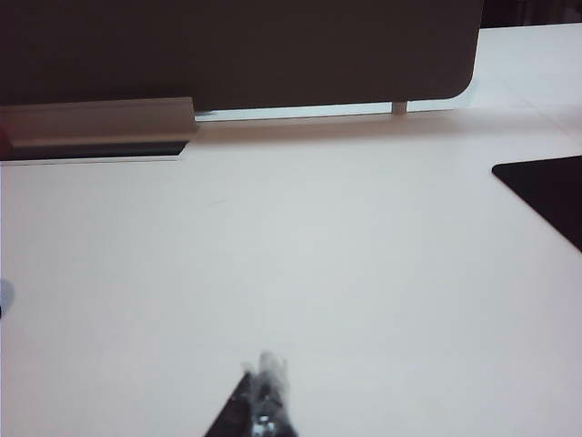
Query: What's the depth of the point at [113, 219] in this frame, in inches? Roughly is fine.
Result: 17
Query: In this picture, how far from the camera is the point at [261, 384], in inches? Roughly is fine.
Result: 10
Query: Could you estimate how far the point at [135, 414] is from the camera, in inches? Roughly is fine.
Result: 10
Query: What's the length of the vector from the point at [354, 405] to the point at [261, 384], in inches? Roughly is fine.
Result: 2
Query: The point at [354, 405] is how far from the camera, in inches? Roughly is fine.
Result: 9
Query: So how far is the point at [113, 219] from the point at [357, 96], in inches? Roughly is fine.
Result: 16
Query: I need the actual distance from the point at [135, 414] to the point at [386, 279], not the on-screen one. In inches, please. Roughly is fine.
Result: 8
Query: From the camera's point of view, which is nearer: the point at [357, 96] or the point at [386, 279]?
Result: point at [386, 279]
